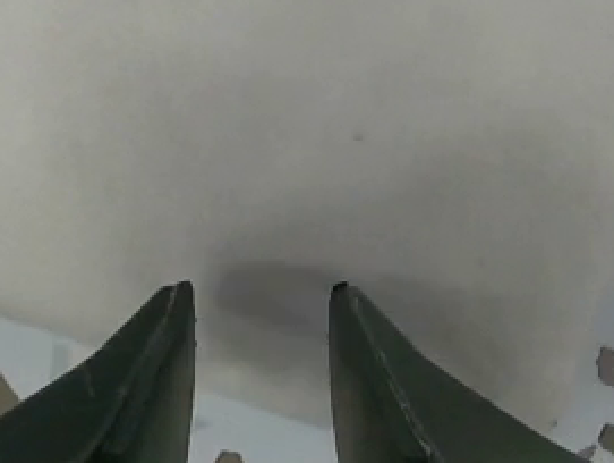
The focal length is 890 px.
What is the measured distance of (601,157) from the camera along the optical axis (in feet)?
0.478

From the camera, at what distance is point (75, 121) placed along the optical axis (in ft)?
0.513

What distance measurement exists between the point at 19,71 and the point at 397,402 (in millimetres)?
96

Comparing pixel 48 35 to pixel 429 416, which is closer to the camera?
pixel 429 416

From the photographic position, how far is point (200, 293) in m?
0.174

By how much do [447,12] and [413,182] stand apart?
0.030m

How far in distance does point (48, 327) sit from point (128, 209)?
35 millimetres

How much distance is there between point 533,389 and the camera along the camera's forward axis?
17.5cm

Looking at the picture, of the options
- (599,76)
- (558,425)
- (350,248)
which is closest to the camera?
(599,76)

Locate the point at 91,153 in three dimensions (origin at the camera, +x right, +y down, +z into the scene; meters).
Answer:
(-0.039, -0.014, 0.159)

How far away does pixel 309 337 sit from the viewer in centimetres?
17.9

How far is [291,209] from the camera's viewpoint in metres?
0.160

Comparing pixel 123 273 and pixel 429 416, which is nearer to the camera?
pixel 429 416

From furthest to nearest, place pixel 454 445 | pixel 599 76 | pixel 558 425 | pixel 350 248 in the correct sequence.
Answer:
pixel 558 425 > pixel 350 248 > pixel 599 76 > pixel 454 445

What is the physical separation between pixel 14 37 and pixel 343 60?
0.187 ft

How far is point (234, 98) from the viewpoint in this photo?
15.1cm

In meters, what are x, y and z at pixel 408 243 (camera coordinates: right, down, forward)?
(0.018, 0.002, 0.159)

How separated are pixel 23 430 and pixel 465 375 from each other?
0.105m

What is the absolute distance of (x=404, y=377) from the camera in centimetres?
10.2

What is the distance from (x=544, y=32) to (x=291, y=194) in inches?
1.99

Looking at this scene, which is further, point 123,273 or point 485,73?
point 123,273

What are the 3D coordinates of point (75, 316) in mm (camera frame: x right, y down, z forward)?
(-46, 17, 176)

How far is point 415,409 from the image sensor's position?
0.304 feet
